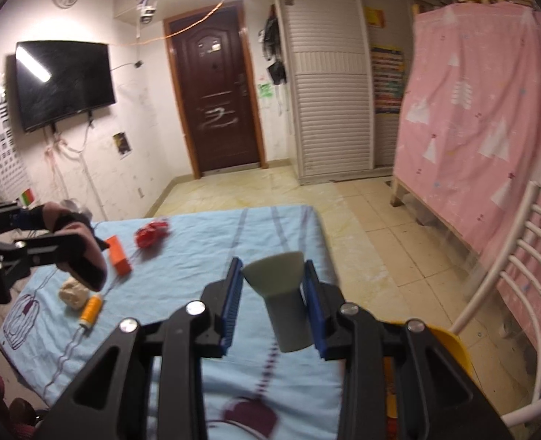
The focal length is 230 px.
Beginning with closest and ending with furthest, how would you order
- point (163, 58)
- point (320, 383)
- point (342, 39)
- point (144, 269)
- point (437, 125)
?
1. point (320, 383)
2. point (144, 269)
3. point (437, 125)
4. point (342, 39)
5. point (163, 58)

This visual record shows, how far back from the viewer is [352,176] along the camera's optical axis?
2.027 m

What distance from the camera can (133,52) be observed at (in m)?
1.484

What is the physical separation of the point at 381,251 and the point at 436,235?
414 millimetres

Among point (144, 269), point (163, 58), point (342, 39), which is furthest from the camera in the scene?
point (163, 58)

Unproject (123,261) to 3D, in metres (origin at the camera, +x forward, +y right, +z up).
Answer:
(0.266, -0.207, -0.060)

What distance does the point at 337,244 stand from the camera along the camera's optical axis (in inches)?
53.24

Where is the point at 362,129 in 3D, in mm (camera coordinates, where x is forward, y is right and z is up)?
(1798, 827, 810)

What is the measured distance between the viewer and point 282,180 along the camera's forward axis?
7.307 feet

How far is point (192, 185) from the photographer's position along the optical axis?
2.451 m

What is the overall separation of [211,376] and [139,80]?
99.78 inches

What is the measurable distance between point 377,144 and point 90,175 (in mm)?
2401

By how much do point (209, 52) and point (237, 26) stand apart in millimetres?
417

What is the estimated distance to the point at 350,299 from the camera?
1008 millimetres

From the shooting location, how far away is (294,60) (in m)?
1.464

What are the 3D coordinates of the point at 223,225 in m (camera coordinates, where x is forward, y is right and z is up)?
(0.337, -0.072, -0.009)

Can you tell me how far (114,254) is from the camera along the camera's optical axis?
276 mm

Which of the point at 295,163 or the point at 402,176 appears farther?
the point at 295,163

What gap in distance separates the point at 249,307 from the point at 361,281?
1027 millimetres

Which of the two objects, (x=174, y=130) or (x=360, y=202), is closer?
(x=360, y=202)

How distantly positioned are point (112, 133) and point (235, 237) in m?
1.758

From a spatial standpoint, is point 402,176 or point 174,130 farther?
point 174,130

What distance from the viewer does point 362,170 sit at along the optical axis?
2.004 meters
